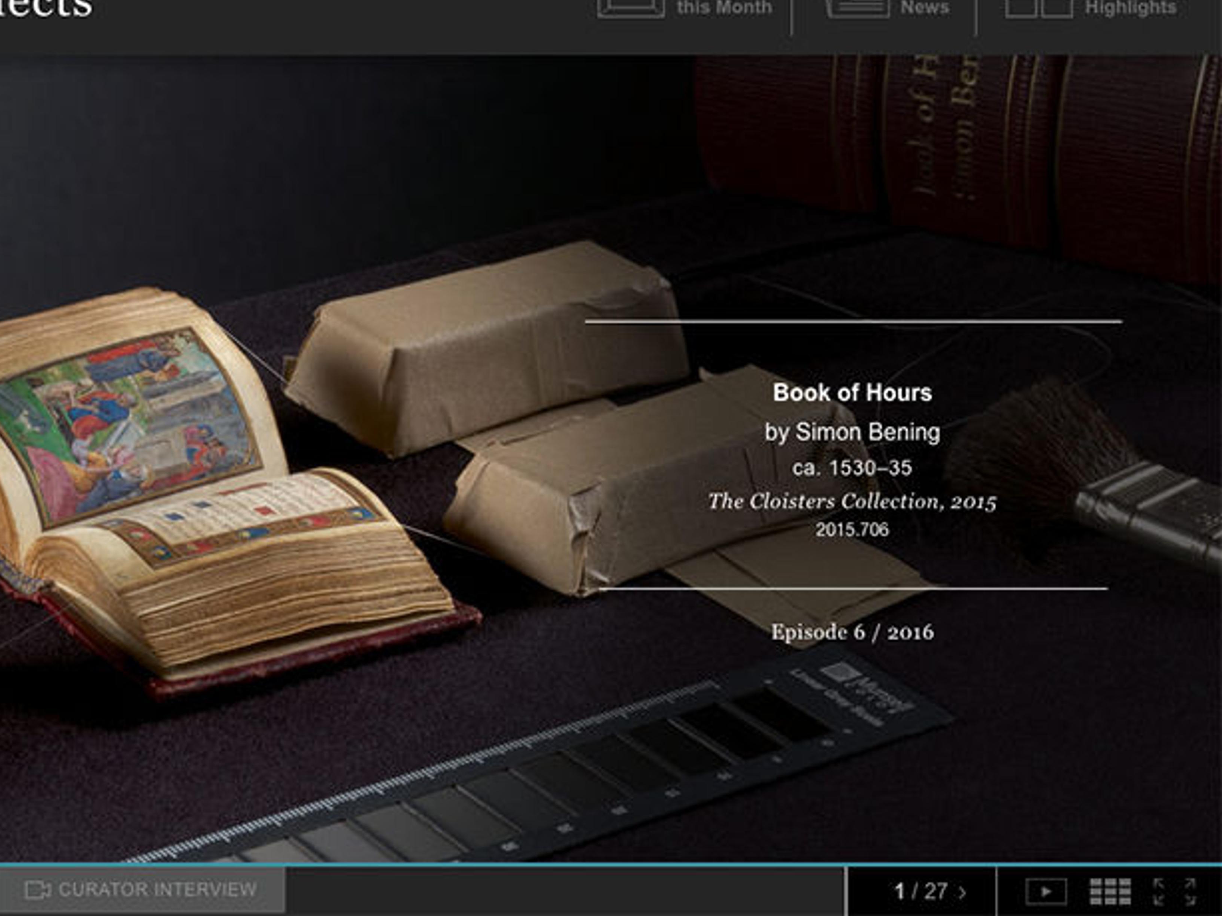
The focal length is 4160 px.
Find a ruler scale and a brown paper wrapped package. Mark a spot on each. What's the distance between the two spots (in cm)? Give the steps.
Ruler scale: pixel (593, 772), depth: about 77.1 cm
Brown paper wrapped package: pixel (640, 484), depth: about 82.7 cm
Difference across the image: about 5.4 cm
Depth difference = 82.7 - 77.1 = 5.6 cm
Distance = sqrt(difference across the image^2 + depth difference^2) = sqrt(5.4^2 + 5.6^2) = 7.8 cm
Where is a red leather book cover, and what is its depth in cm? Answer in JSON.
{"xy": [97, 641], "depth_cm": 80.8}
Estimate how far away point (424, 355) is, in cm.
87.9
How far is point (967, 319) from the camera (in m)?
0.91
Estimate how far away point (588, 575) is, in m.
0.82
